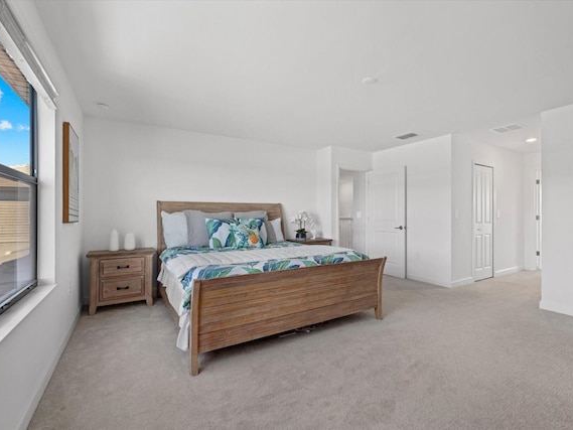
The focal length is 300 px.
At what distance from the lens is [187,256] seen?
2.99 metres

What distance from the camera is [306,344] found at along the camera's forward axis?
8.26 ft

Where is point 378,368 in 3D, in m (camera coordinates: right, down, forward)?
(0.66, 1.10, 2.11)

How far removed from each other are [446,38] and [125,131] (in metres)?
3.78

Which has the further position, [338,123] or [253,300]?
[338,123]

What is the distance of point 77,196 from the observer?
3048mm

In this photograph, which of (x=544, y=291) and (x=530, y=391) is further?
(x=544, y=291)

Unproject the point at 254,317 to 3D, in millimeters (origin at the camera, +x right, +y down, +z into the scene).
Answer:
(-253, 815, 2357)

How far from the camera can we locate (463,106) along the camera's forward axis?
10.7ft

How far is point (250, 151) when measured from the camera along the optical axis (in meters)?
4.86

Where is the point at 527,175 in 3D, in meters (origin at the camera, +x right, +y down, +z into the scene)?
(4.67, -0.76, 5.60)

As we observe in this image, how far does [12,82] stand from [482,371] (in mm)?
3530

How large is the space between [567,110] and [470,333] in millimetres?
2736

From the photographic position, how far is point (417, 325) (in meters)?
2.90

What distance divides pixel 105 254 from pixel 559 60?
4.63 meters

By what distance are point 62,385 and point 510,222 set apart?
6.61 meters

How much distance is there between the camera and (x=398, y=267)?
16.9 feet

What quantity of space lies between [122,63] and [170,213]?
201cm

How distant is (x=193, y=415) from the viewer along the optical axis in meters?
1.65

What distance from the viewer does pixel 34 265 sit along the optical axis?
6.92ft

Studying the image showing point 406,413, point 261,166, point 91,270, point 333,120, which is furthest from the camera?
point 261,166

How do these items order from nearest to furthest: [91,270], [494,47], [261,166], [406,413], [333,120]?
1. [406,413]
2. [494,47]
3. [91,270]
4. [333,120]
5. [261,166]

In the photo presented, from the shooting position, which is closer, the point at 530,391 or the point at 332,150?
the point at 530,391
